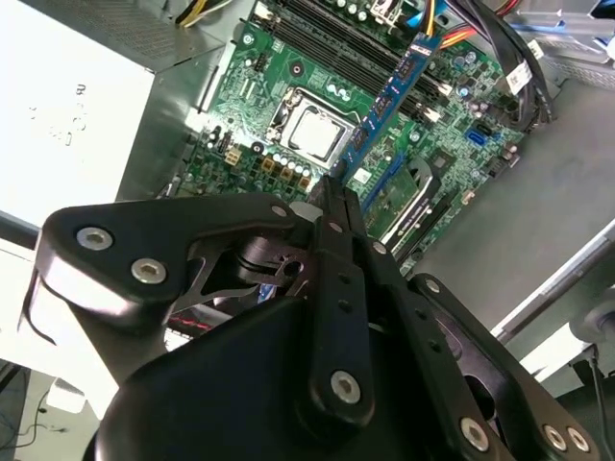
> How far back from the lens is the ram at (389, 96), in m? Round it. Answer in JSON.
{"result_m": 0.17}
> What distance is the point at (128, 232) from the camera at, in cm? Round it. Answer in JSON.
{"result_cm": 8}
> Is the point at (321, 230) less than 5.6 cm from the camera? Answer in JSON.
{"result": false}
